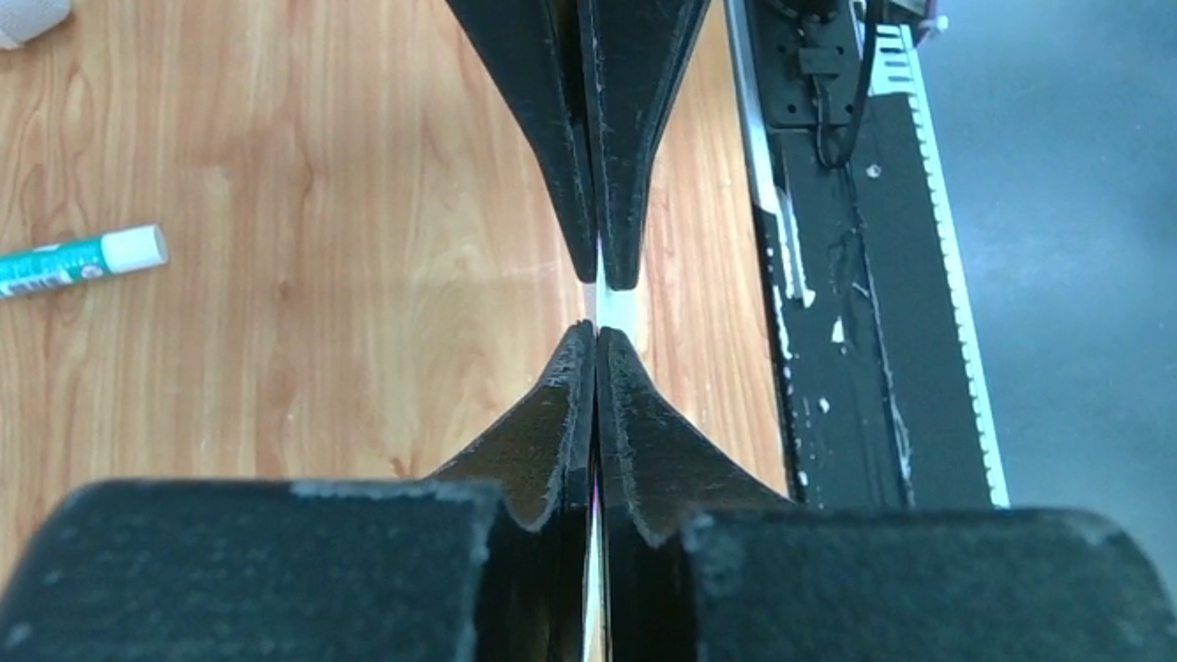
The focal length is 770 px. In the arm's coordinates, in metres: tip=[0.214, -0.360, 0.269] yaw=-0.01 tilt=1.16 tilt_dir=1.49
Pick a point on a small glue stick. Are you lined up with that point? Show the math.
Small glue stick: pixel (46, 267)
Spot straight below the gripper: (510, 419)
Error right in the picture: about -0.218 m
Error up in the picture: about 0.062 m
Picture right, in the arm's axes = (cos(yaw), sin(yaw)) = (cos(-0.01), sin(-0.01)) = (1.000, -0.010)
Picture up, in the arm's axes = (-sin(yaw), cos(yaw)) = (0.010, 1.000)
Move = error right * picture right + error up * picture up = -0.218 * (1.000, -0.010) + 0.062 * (0.010, 1.000) = (-0.217, 0.064) m
Goal = tip + move = (0.214, -0.360) + (-0.217, 0.064) = (-0.003, -0.296) m
Length of the move = sqrt((-0.217)^2 + 0.064^2) = 0.226 m
Lined up (within 0.02 m)? 0.226 >= 0.02, so no
